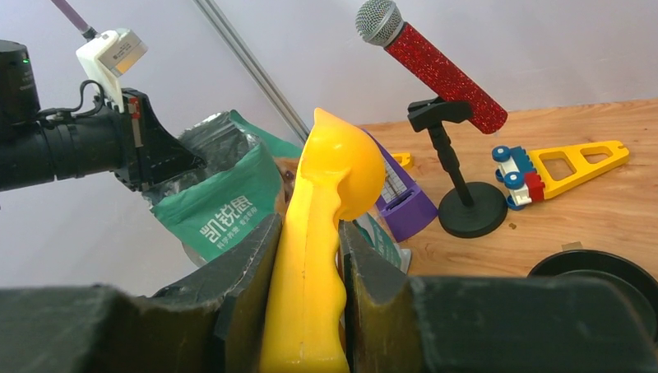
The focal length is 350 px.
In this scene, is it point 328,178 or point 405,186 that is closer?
point 328,178

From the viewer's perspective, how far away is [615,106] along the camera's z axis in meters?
0.583

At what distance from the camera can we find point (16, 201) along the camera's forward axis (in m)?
0.649

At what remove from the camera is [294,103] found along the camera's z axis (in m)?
1.051

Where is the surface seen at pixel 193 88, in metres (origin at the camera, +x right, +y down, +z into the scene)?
(-0.339, -0.246, 0.876)

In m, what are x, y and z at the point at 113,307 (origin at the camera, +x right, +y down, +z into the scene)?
(-0.023, 0.013, 0.037)

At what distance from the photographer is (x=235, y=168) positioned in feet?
1.153

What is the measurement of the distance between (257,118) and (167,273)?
47.6 cm

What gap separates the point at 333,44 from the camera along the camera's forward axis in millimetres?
797

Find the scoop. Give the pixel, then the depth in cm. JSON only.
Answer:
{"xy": [333, 176], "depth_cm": 17.0}

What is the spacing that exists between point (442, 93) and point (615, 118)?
13.68 inches

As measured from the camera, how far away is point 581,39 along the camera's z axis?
0.545 metres

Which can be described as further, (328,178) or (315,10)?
(315,10)

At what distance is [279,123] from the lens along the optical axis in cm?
106.8

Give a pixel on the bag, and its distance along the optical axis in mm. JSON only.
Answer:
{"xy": [219, 210], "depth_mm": 358}

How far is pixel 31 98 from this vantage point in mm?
279

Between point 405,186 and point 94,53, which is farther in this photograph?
point 405,186

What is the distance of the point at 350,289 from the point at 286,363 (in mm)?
25

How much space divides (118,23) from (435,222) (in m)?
0.777
